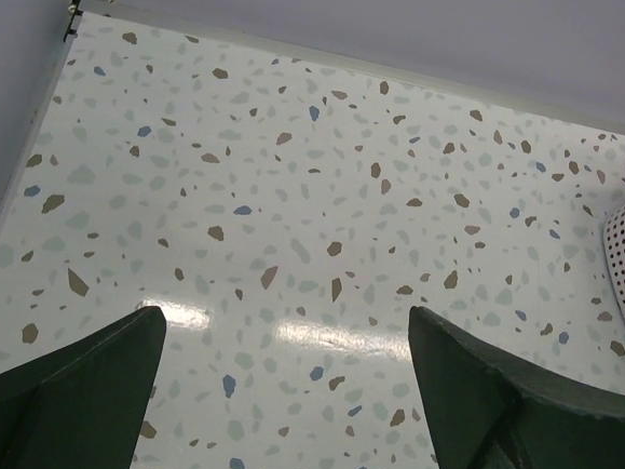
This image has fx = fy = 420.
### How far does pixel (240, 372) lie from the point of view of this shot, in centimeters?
About 41.7 centimeters from the camera.

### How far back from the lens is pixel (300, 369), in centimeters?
Roughly 42.7 centimeters from the viewpoint.

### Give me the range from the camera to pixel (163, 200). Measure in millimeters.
Its depth is about 455 millimeters.

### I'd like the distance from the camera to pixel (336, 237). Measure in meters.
0.476 meters, roughly.

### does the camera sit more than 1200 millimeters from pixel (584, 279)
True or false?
False

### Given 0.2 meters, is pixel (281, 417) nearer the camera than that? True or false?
False

